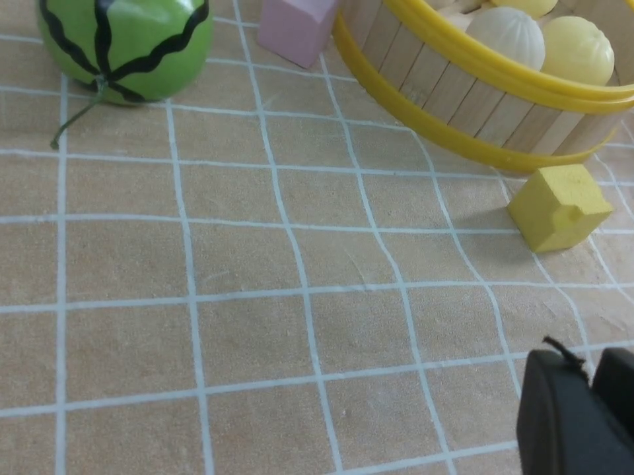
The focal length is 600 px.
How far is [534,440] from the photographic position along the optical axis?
10.3cm

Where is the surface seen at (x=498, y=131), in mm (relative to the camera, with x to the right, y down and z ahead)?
(108, -63, 352)

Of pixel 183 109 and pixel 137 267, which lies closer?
pixel 137 267

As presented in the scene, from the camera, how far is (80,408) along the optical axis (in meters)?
0.22

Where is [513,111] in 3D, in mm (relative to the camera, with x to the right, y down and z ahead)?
(113, -72, 339)

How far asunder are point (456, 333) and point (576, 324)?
0.07 metres

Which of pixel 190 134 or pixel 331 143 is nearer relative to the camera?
pixel 190 134

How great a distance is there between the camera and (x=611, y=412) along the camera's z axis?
0.326ft

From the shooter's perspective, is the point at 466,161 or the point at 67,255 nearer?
the point at 67,255

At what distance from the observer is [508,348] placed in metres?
0.29

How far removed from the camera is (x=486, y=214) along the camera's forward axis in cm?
34.5

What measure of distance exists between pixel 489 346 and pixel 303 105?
172mm

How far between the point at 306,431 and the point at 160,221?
0.11 metres

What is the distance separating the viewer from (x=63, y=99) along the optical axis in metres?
0.30

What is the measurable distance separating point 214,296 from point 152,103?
0.12m

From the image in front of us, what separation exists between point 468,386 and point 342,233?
0.10m

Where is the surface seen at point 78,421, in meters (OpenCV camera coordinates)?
(-0.084, 0.065, 0.215)

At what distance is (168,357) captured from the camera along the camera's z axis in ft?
0.78

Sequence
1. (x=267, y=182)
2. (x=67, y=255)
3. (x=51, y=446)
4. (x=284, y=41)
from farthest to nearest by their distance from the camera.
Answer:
(x=284, y=41) > (x=267, y=182) > (x=67, y=255) > (x=51, y=446)

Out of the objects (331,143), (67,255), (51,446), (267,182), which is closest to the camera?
(51,446)

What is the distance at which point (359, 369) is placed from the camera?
26.0cm

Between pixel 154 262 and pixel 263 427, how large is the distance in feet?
0.28

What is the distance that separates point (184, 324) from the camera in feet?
0.81
